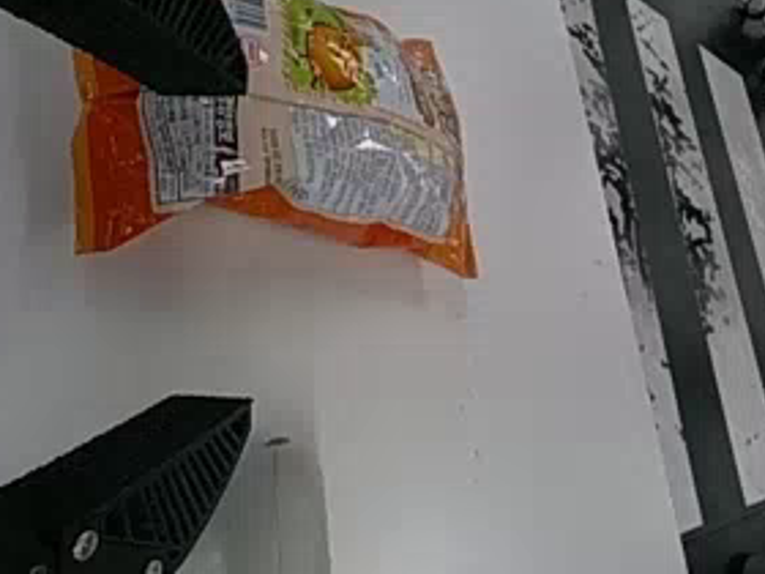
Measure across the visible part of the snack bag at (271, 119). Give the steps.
Actual span ≈ 20.1 cm
Opposite edges: (82, 107), (459, 131)
Apparent span = √((459 - 82)² + (131 - 107)²) = 378 px
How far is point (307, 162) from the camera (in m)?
0.28
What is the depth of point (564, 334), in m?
0.47
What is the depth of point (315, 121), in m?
0.29
